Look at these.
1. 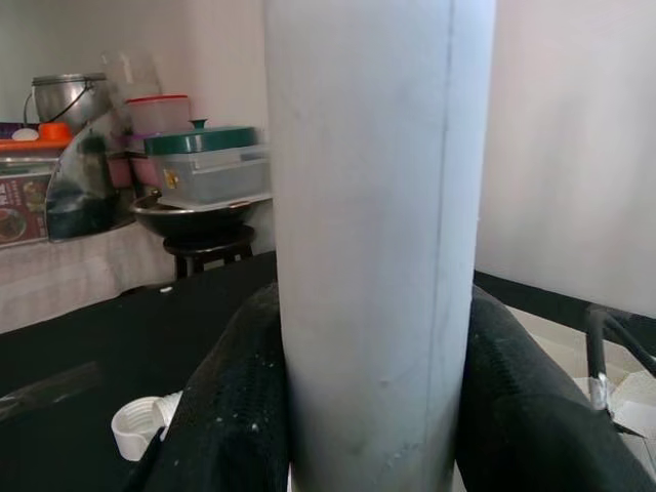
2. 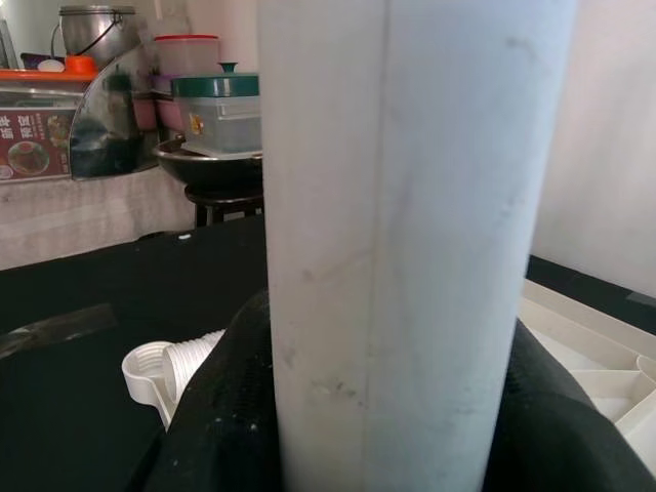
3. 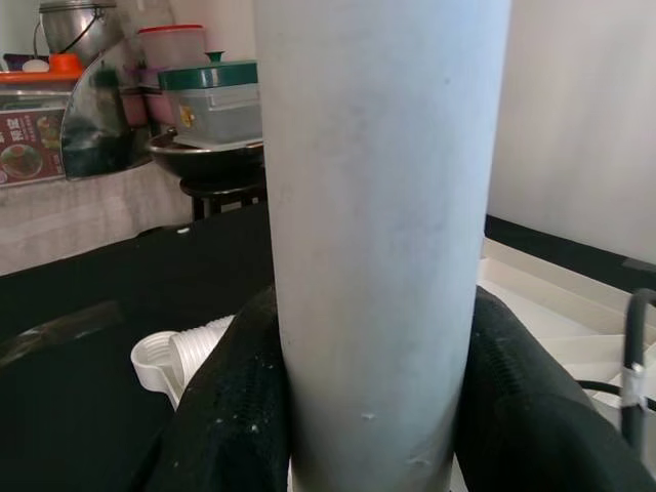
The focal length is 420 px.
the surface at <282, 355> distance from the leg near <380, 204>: 3.2 centimetres.
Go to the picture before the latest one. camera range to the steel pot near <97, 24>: 113.8 centimetres.
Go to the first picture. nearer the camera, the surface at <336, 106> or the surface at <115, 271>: The surface at <336, 106>.
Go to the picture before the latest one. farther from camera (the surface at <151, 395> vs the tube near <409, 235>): The surface at <151, 395>.
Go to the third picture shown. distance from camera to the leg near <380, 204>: 5.3 centimetres.
